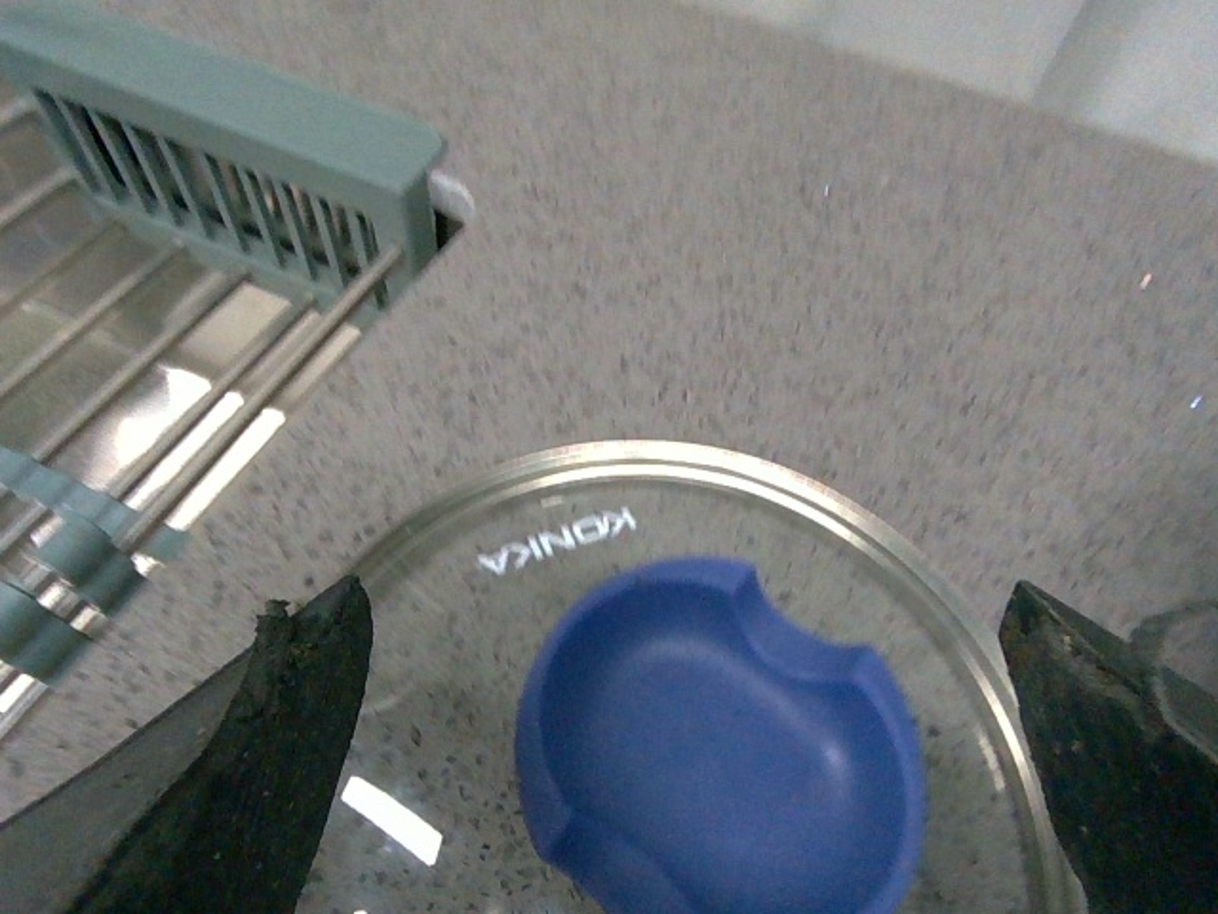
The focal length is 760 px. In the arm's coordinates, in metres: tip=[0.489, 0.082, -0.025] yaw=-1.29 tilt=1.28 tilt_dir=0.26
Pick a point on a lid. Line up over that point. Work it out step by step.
Lid: pixel (476, 579)
Going straight down, the gripper lands at: (667, 670)
Error right in the image ≈ -0.036 m
Error up in the image ≈ 0.045 m
Image right, in the arm's axes = (cos(yaw), sin(yaw)) = (cos(-1.29), sin(-1.29)) = (0.277, -0.961)
Image up, in the arm's axes = (-sin(yaw), cos(yaw)) = (0.961, 0.277)
Move = error right × image right + error up × image up = -0.036 × (0.277, -0.961) + 0.045 × (0.961, 0.277) = (0.033, 0.047) m
New position = tip + move = (0.489, 0.082) + (0.033, 0.047) = (0.522, 0.129) m
Length of the move = √(0.033² + 0.047²) = 0.057 m
Lined up before the move (within 0.02 m)? 0.057 ≥ 0.02, so no
